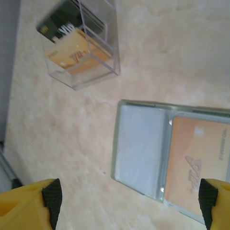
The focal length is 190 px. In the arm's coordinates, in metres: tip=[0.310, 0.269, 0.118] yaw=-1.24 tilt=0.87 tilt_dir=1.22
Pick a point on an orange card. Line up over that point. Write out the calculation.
Orange card: pixel (201, 158)
Spot straight below the gripper: (206, 160)
Error right in the picture ~ -0.004 m
Error up in the picture ~ 0.001 m
Picture right, in the arm's axes = (cos(yaw), sin(yaw)) = (cos(-1.24), sin(-1.24)) = (0.325, -0.946)
Picture up, in the arm's axes = (-sin(yaw), cos(yaw)) = (0.946, 0.325)
Move = error right * picture right + error up * picture up = -0.004 * (0.325, -0.946) + 0.001 * (0.946, 0.325) = (0.000, 0.004) m
Target = tip + move = (0.310, 0.269) + (0.000, 0.004) = (0.310, 0.273) m
Length of the move = sqrt(0.000**2 + 0.004**2) = 0.004 m
Lined up already (within 0.02 m)? 0.004 < 0.02, so yes
